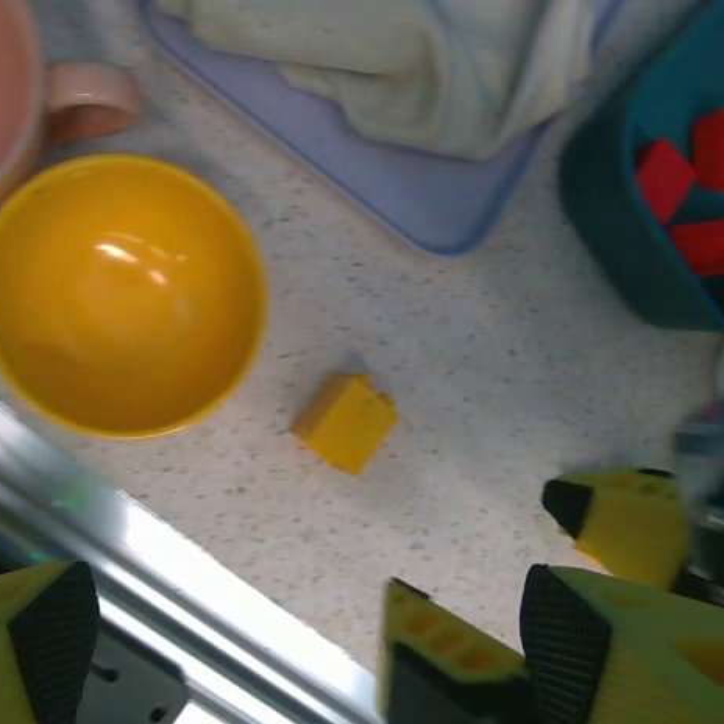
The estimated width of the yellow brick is 40 millimetres.
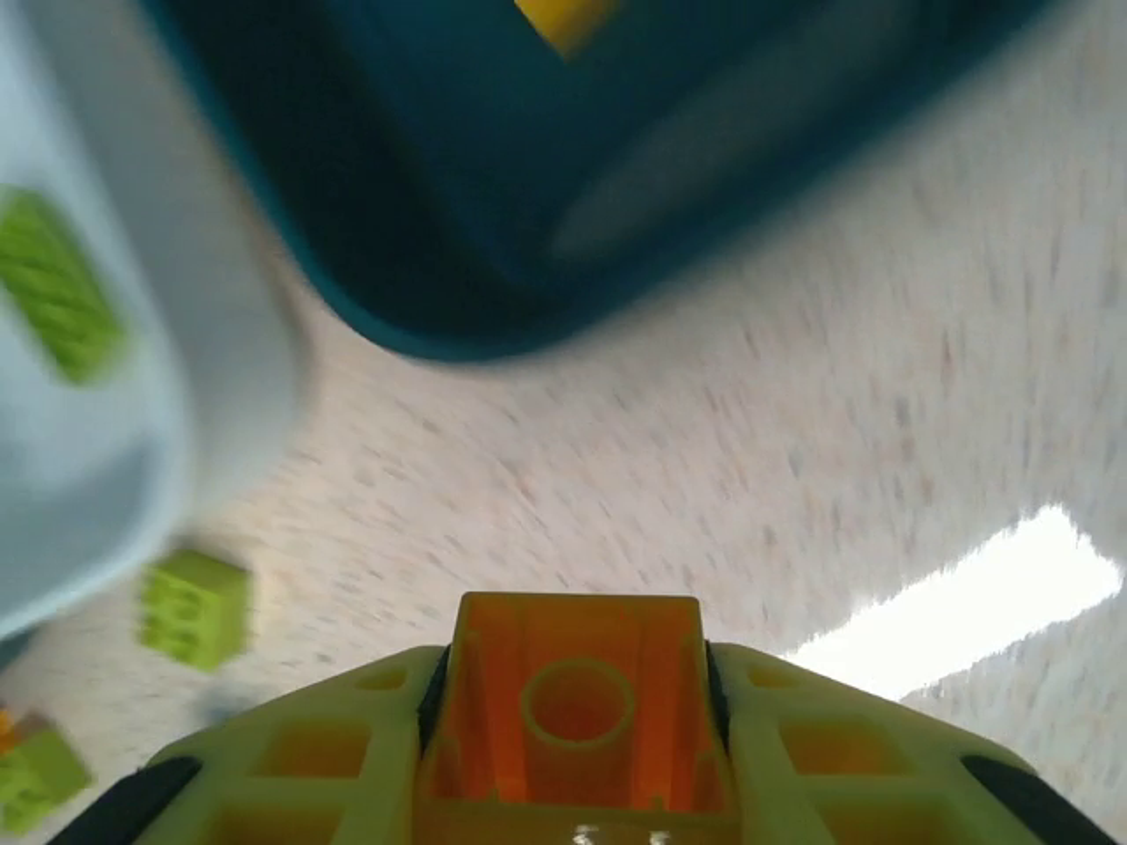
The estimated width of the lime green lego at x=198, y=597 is 35 millimetres.
